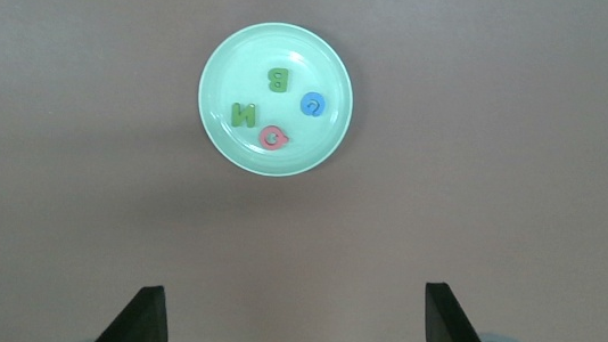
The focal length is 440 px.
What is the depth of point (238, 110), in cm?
58.9
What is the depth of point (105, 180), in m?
0.61
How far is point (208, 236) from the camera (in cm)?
62.7
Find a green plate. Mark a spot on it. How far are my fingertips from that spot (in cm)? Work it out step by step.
Where the fingertips would meet: at (295, 292), depth: about 16.4 cm
Green plate: at (274, 90), depth: about 58.6 cm
Ahead = object depth - fingertip depth = 58.6 - 16.4 = 42.2 cm
Right of the fingertips: about -5.5 cm
Down from the fingertips: about -11.4 cm
Straight-line distance = sqrt(ahead^2 + right^2 + down^2) = sqrt(42.2^2 + (-5.5)^2 + (-11.4)^2) = 44.1 cm
